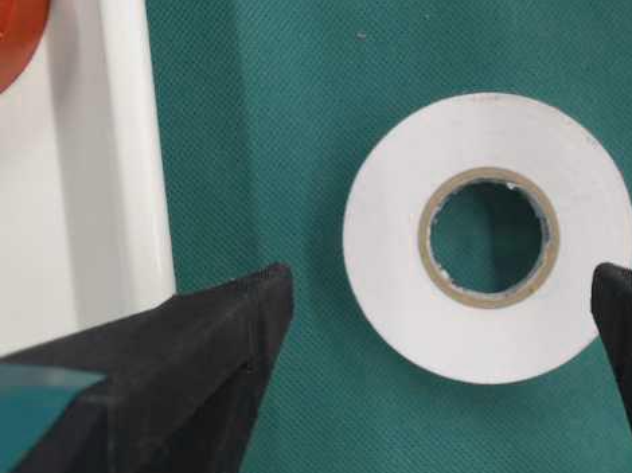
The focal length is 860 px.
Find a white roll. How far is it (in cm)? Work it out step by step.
Pixel: (390, 237)
Endpoints: (418, 366), (552, 108)
Span in the image = sqrt((552 - 418)**2 + (366 - 108)**2) = 291 px
Real span ~ 7.6 cm
Distance = focal length * real span / span in the image = 860 * 7.6 / 291 = 22.5 cm
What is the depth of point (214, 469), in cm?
13.0
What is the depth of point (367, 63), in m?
0.241
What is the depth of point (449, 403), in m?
0.241
